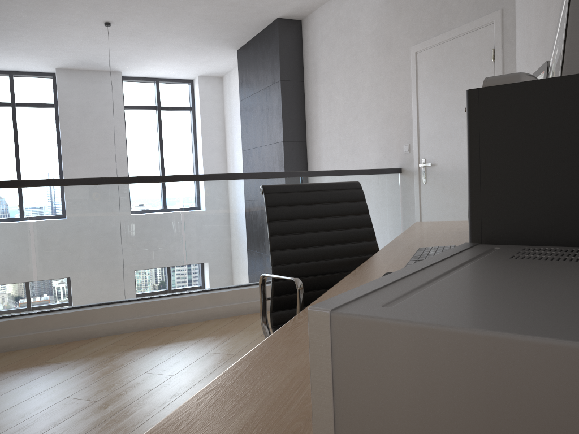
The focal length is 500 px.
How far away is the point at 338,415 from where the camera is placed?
0.84 feet

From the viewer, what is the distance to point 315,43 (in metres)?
5.88

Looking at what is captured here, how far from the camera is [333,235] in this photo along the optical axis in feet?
6.65

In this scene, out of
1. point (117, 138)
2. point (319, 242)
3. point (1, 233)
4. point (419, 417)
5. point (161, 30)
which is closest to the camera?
point (419, 417)

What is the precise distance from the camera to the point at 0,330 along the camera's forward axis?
10.5 ft

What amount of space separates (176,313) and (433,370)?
11.9ft

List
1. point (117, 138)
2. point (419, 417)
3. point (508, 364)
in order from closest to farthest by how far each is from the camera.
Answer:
1. point (508, 364)
2. point (419, 417)
3. point (117, 138)

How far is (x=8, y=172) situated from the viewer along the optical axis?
8.14 metres

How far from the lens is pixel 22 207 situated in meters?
3.31

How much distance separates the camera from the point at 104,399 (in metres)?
2.41

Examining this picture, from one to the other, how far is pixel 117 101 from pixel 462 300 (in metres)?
8.84

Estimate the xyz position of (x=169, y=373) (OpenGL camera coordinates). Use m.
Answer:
(-0.65, -0.85, -2.72)

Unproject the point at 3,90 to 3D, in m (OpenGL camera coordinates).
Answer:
(-4.61, 2.04, -8.06)

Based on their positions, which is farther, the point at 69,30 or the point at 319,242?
the point at 69,30

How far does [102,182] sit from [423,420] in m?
3.56

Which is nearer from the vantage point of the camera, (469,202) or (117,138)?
(469,202)

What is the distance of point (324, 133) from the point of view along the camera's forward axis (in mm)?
5824

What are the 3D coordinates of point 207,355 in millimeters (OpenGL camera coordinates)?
(-484, -823, -2973)

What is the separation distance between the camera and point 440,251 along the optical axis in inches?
61.0

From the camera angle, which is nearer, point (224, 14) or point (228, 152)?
point (224, 14)

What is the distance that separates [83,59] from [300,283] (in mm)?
7152

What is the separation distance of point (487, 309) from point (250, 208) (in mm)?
3771

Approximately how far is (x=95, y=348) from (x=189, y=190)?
128 cm
